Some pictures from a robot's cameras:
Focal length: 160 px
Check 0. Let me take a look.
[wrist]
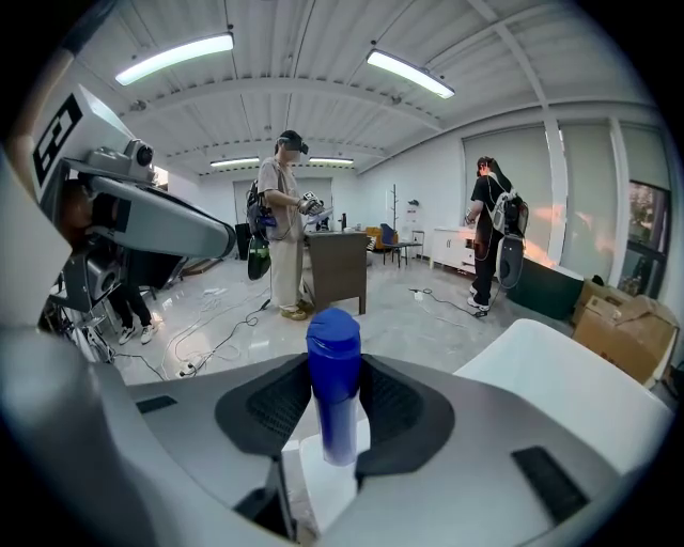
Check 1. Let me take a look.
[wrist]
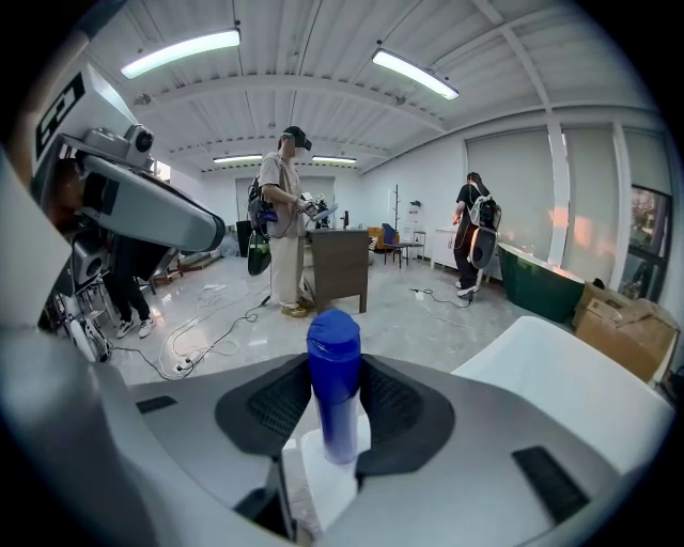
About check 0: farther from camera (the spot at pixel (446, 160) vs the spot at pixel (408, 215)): The spot at pixel (408, 215)
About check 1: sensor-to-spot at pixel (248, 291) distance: 200 cm
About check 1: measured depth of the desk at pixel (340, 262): 127 cm
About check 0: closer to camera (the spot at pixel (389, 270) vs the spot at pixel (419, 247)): The spot at pixel (389, 270)
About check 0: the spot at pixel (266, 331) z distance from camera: 128 cm
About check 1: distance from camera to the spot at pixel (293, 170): 115 cm
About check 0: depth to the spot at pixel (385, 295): 187 cm
